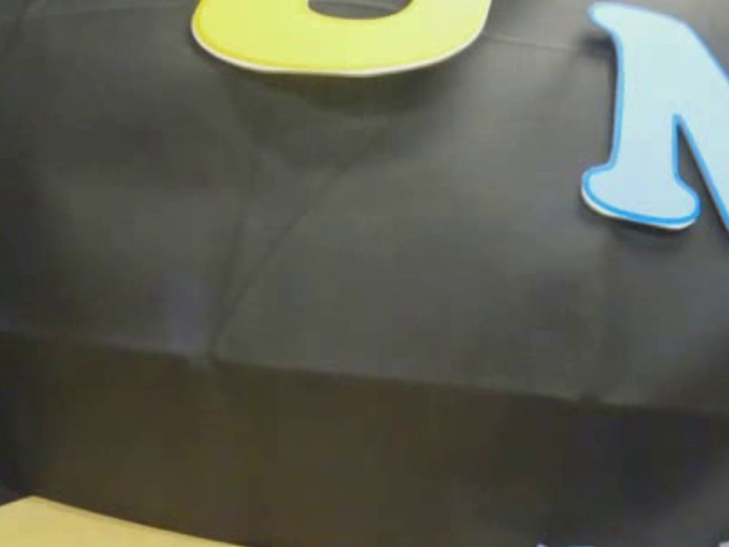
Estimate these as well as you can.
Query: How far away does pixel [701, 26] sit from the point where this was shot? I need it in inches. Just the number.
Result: 21.6
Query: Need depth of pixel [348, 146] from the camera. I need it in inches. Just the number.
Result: 20.1
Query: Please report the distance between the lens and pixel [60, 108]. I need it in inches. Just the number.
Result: 21.0
